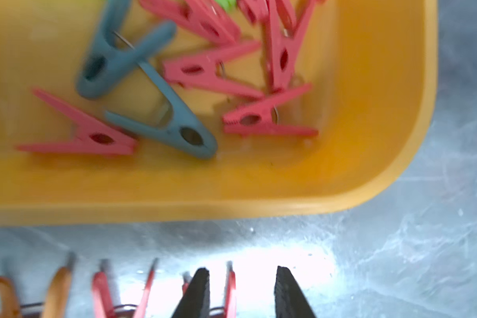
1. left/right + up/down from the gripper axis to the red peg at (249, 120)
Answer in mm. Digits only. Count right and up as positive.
1, 25
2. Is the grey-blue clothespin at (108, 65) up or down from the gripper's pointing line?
up
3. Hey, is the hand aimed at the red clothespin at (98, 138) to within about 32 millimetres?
no
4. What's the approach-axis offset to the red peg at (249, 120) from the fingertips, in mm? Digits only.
74
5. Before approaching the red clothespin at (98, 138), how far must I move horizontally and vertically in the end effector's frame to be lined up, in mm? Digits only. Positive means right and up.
-76, 24
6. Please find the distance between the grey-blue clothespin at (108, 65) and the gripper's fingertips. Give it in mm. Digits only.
112
